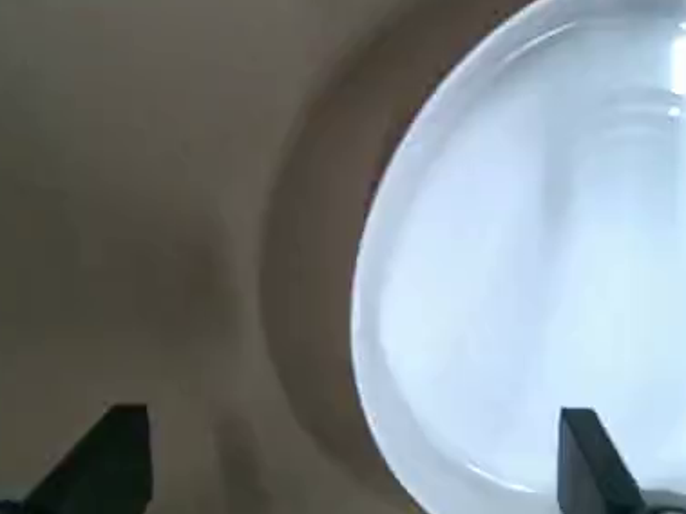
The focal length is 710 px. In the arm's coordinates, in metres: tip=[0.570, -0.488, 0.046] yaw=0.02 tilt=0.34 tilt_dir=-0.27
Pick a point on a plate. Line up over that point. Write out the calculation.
Plate: at (632, 221)
Spot straight below the gripper: (318, 339)
Error right in the picture ≈ 0.100 m
Error up in the picture ≈ 0.026 m
Picture right, in the arm's axes = (cos(yaw), sin(yaw)) = (cos(0.02), sin(0.02)) = (1.000, 0.020)
Picture up, in the arm's axes = (-sin(yaw), cos(yaw)) = (-0.020, 1.000)
Move = error right · picture right + error up · picture up = 0.100 · (1.000, 0.020) + 0.026 · (-0.020, 1.000) = (0.099, 0.028) m
New position = tip + move = (0.570, -0.488) + (0.099, 0.028) = (0.669, -0.460) m
Distance to move = √(0.099² + 0.028²) = 0.103 m
Already lined up (within 0.02 m)? 0.103 ≥ 0.02, so no
